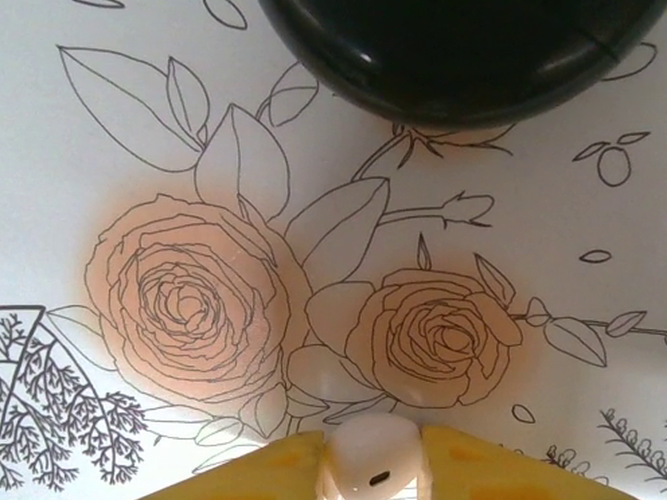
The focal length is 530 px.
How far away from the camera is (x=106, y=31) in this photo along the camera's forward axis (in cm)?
7.9

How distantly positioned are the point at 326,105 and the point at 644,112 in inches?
1.74

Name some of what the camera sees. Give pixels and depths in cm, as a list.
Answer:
- puck (469, 12): 5.2 cm

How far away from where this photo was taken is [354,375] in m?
0.091

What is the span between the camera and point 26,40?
0.082 m

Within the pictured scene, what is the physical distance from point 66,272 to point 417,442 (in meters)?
0.068

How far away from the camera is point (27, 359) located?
4.05 inches

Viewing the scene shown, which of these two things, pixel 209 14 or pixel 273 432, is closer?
pixel 209 14

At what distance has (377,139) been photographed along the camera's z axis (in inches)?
3.02

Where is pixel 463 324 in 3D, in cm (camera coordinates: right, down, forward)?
(2.1, 1.2, 8.4)

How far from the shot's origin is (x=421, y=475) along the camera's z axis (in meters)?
0.087

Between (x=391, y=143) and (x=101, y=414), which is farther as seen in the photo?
(x=101, y=414)

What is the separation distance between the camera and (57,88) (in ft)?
0.274

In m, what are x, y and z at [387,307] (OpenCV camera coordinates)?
(0.009, 0.009, 0.085)

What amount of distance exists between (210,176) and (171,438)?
5.3 centimetres

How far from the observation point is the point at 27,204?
9.1 centimetres

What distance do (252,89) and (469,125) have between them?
3.4 cm
